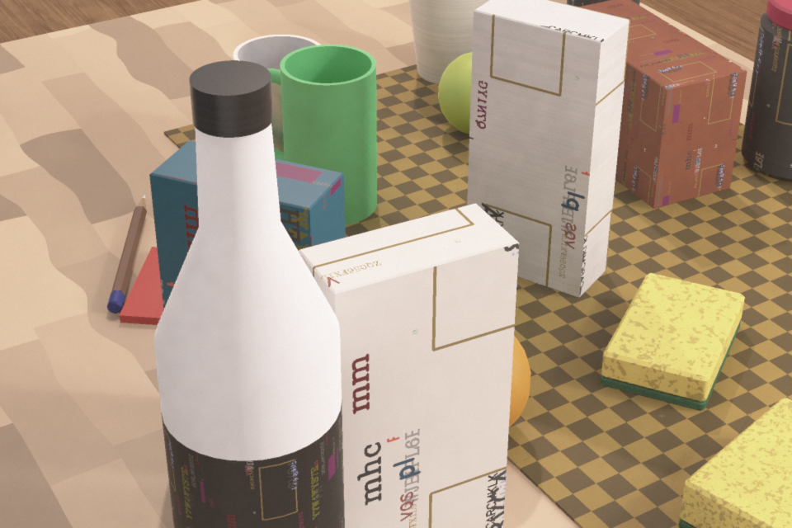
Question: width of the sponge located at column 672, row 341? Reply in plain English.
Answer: Roughly 2.6 inches.

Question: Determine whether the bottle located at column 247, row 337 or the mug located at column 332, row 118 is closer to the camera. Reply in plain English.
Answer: Pretty sure it's the bottle.

